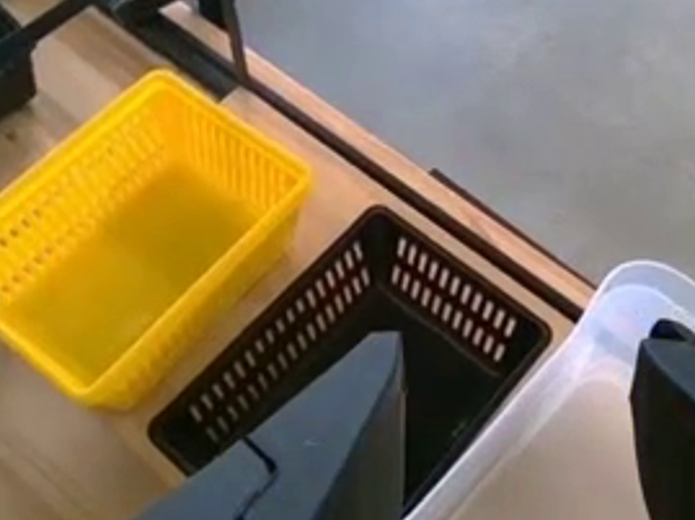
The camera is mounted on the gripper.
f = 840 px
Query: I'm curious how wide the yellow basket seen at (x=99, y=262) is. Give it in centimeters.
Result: 17.6 centimeters
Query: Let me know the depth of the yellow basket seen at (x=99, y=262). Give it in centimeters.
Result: 49.3 centimeters
